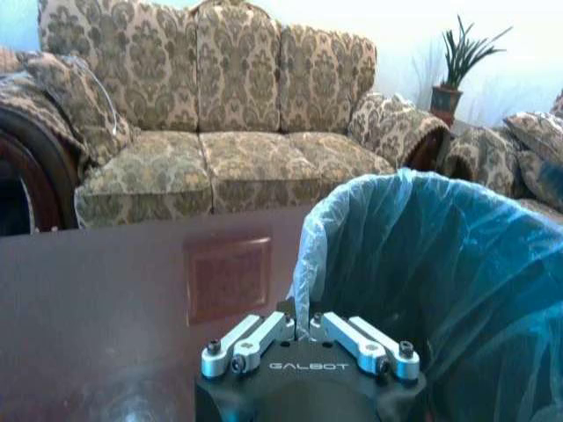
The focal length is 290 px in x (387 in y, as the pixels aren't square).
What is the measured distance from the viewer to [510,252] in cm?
25.0

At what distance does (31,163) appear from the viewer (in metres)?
1.023

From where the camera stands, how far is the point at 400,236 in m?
0.299

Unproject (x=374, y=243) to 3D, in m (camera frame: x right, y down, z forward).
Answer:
(0.094, 0.024, 0.295)

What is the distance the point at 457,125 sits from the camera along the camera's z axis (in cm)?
267.5

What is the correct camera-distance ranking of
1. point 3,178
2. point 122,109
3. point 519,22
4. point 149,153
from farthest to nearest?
point 519,22 → point 122,109 → point 149,153 → point 3,178

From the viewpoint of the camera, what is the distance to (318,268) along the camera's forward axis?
9.07 inches

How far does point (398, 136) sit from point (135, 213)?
142.8 centimetres

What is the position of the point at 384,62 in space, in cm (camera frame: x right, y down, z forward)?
(87.1, -96.2, 243.0)

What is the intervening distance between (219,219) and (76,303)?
1.325 ft

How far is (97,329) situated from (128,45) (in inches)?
52.76

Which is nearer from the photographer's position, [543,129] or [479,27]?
[543,129]

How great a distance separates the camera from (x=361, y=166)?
1555mm

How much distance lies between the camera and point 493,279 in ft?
0.846

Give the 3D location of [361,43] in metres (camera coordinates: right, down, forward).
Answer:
(0.544, -0.885, 1.982)

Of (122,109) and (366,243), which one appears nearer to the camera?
(366,243)

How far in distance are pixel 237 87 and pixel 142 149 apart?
64.5cm

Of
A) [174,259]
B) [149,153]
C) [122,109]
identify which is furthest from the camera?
[122,109]

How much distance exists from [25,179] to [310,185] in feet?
3.724

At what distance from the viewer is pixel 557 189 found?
138.3 cm

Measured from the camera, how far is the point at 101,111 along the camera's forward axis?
1.241m

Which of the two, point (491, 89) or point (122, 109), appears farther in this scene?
point (491, 89)

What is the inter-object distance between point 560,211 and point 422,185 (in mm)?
1620
